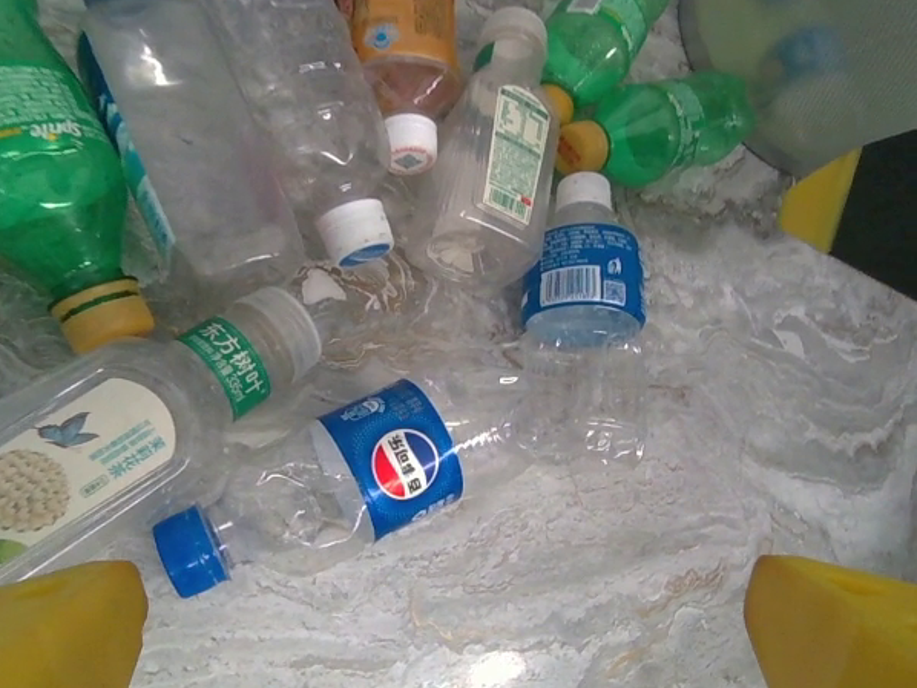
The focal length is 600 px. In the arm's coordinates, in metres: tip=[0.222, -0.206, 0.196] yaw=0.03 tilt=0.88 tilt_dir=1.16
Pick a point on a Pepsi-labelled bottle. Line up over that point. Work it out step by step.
Pepsi-labelled bottle: pixel (393, 457)
Spot straight below the gripper: (241, 576)
Offset right in the picture ≈ 0.042 m
Offset up in the picture ≈ 0.044 m
Picture right, in the arm's axes = (cos(yaw), sin(yaw)) = (cos(0.03), sin(0.03)) = (1.000, 0.030)
Picture up, in the arm's axes = (-sin(yaw), cos(yaw)) = (-0.030, 1.000)
Move = offset right × picture right + offset up × picture up = 0.042 × (1.000, 0.030) + 0.044 × (-0.030, 1.000) = (0.041, 0.045) m
Goal = tip + move = (0.222, -0.206) + (0.041, 0.045) = (0.263, -0.161) m
Distance to move = √(0.041² + 0.045²) = 0.061 m
Lined up already (within 0.02 m)? 0.061 ≥ 0.02, so no
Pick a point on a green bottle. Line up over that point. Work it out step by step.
Green bottle: pixel (649, 129)
Spot straight below the gripper: (241, 576)
Offset right in the picture ≈ 0.199 m
Offset up in the picture ≈ 0.248 m
Picture right, in the arm's axes = (cos(yaw), sin(yaw)) = (cos(0.03), sin(0.03)) = (1.000, 0.030)
Picture up, in the arm's axes = (-sin(yaw), cos(yaw)) = (-0.030, 1.000)
Move = offset right × picture right + offset up × picture up = 0.199 × (1.000, 0.030) + 0.248 × (-0.030, 1.000) = (0.192, 0.254) m
Goal = tip + move = (0.222, -0.206) + (0.192, 0.254) = (0.414, 0.048) m
Distance to move = √(0.192² + 0.254²) = 0.318 m
Lined up already (within 0.02 m)? 0.318 ≥ 0.02, so no
